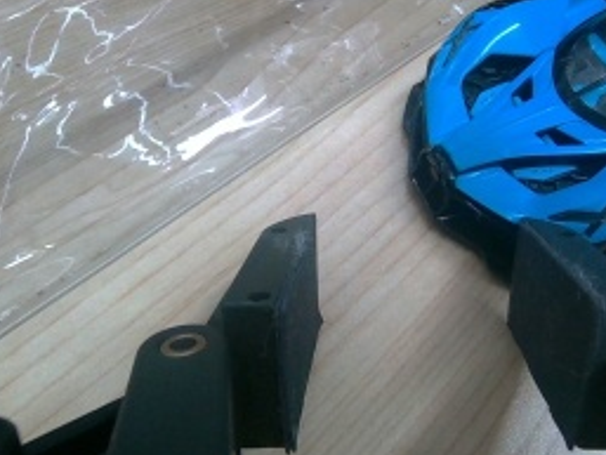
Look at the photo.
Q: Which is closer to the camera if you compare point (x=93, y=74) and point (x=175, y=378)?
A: point (x=175, y=378)
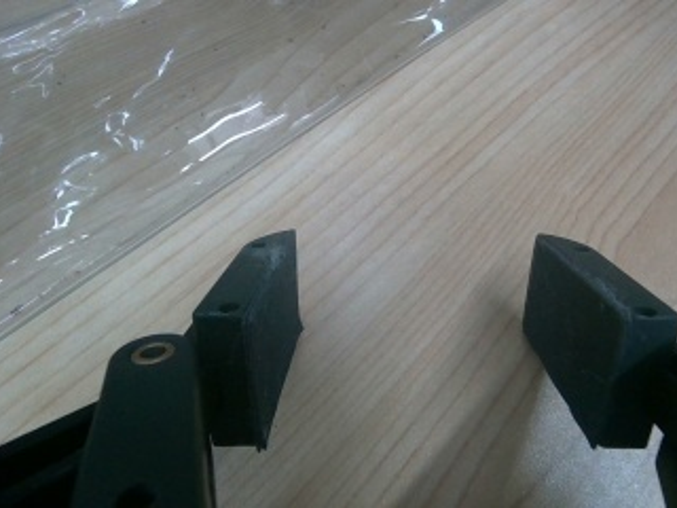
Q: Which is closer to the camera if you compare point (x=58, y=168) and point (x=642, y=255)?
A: point (x=642, y=255)
